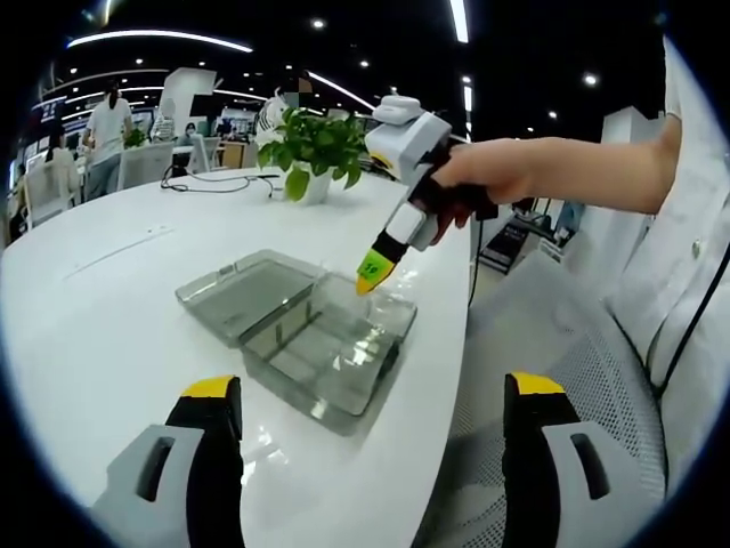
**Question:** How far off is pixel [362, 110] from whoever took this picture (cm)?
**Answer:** 454.5

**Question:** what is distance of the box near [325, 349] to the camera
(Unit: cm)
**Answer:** 24.4

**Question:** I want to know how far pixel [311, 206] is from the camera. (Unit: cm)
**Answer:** 69.8

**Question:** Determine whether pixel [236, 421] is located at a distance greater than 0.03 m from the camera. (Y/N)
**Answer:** Y

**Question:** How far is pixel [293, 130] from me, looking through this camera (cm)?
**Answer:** 59.8

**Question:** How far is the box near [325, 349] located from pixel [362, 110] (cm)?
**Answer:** 571.4

